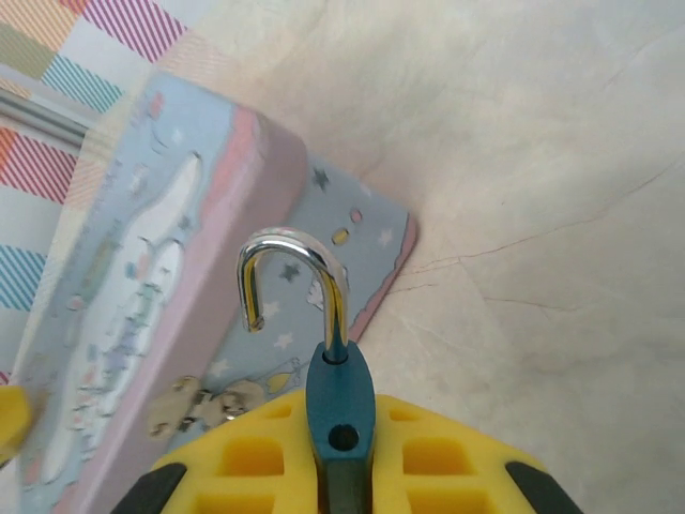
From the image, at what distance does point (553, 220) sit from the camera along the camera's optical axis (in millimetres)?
130

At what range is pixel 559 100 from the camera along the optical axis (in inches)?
5.51

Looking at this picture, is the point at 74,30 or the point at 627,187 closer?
the point at 627,187

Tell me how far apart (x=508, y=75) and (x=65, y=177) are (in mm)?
736

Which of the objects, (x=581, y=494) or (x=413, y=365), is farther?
(x=413, y=365)

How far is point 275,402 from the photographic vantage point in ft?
0.28

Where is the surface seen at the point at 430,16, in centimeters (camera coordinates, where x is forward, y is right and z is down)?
(19.4, 4.3, -11.2)

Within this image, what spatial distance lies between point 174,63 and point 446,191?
1.281 ft

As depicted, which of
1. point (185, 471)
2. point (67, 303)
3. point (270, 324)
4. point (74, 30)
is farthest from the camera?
point (74, 30)

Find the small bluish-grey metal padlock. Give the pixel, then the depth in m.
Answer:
(340, 397), 0.071 m

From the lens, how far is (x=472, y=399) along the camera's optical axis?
5.16 inches

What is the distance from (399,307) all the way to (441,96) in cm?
9.0

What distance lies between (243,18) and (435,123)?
253 millimetres

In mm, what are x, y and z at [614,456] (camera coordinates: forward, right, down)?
(104, 69, 49)

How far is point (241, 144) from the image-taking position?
117 millimetres

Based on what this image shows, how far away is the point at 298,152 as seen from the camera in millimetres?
120

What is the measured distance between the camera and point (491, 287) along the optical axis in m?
0.14

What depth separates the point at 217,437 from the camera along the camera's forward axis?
0.07 meters
